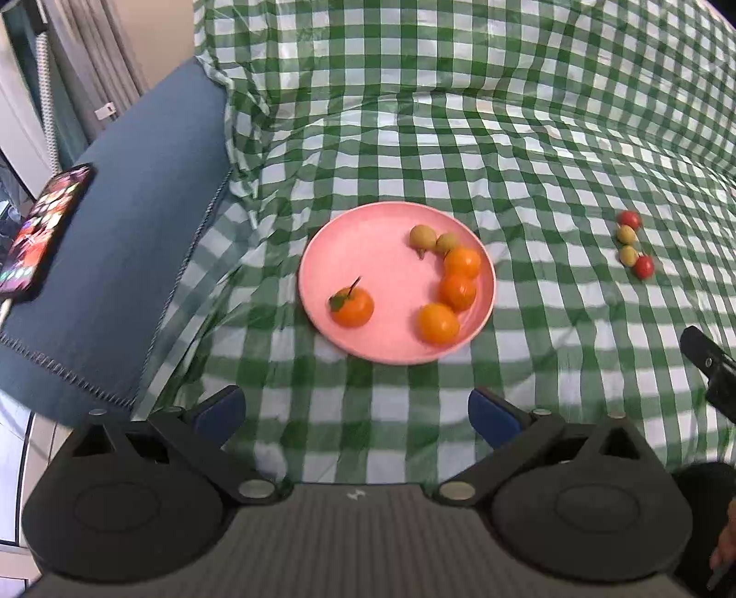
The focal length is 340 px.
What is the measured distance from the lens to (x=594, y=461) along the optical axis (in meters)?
0.060

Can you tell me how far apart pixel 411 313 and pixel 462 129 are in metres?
0.368

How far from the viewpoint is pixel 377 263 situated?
1.215 ft

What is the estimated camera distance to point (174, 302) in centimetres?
32.3

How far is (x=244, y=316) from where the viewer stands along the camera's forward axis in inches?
13.10

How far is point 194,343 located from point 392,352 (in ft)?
0.616

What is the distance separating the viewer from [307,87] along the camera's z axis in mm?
501

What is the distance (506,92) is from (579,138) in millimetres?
164

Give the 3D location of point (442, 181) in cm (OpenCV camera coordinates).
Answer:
(11.6, -17.6, 44.3)

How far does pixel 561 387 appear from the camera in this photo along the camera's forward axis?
28.0 centimetres

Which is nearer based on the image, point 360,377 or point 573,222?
point 360,377

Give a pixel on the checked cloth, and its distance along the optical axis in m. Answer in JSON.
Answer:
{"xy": [528, 137], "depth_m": 0.481}

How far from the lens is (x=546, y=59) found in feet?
1.430

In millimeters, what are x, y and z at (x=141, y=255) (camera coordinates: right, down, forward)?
(-209, -50, 279)

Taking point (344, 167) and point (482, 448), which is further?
point (344, 167)

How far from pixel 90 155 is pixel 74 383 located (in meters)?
0.272

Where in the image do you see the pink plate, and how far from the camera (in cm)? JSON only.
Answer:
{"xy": [368, 248], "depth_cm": 38.0}

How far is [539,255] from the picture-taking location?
1.200 ft
